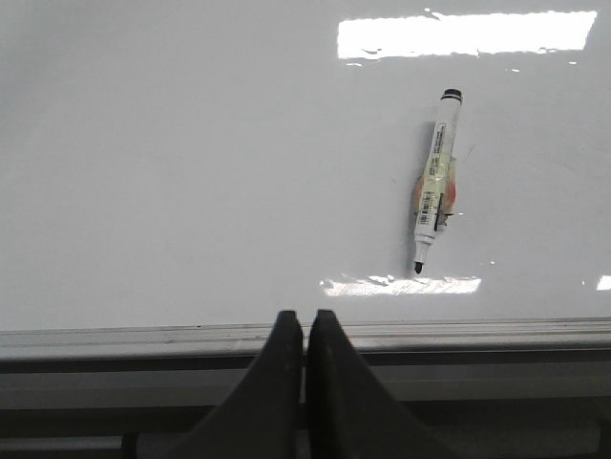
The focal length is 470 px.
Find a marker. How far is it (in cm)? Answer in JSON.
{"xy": [435, 191], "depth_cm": 33.3}
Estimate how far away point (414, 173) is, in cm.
35.7
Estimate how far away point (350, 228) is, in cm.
34.6
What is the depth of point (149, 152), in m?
0.361
